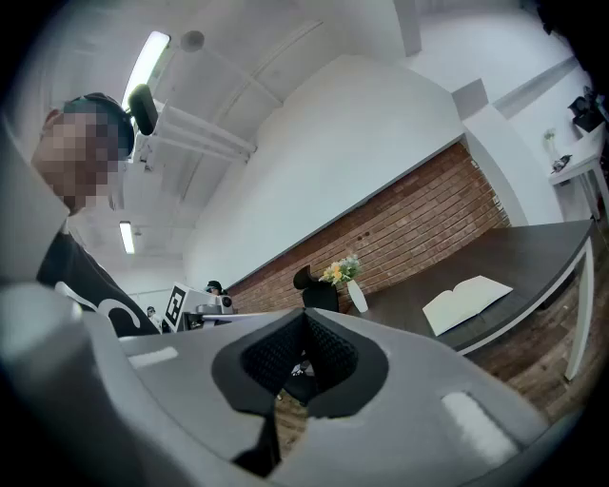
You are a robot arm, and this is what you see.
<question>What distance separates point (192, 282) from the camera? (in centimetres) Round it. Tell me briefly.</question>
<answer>The camera sees point (192, 282) at a depth of 298 cm.</answer>
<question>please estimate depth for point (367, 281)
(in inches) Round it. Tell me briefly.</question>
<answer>Point (367, 281) lies at roughly 42 in from the camera.</answer>
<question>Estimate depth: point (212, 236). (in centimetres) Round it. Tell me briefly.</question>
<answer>Point (212, 236) is at a depth of 218 cm.</answer>
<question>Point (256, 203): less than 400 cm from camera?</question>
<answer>Yes</answer>
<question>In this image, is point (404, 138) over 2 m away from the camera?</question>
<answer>No</answer>
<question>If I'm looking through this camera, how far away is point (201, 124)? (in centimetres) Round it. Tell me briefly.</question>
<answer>The distance from the camera to point (201, 124) is 101 cm.</answer>
